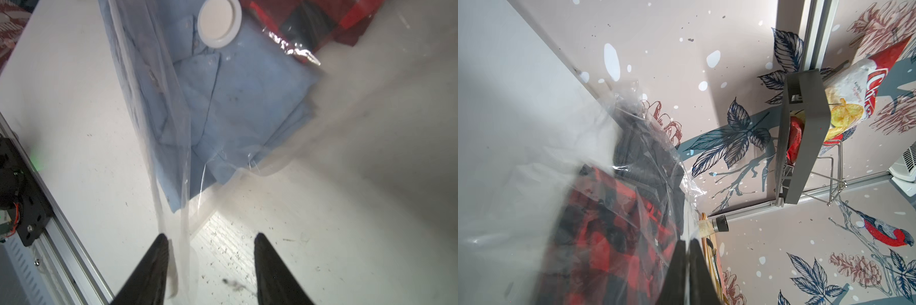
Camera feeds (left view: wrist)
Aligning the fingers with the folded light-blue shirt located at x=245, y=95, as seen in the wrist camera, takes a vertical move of 3.4 centimetres up.
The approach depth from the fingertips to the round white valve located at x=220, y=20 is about 14.4 centimetres.
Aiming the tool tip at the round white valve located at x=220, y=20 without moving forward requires 1.1 centimetres to the right and 9.4 centimetres up.
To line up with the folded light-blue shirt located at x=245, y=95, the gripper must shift right.
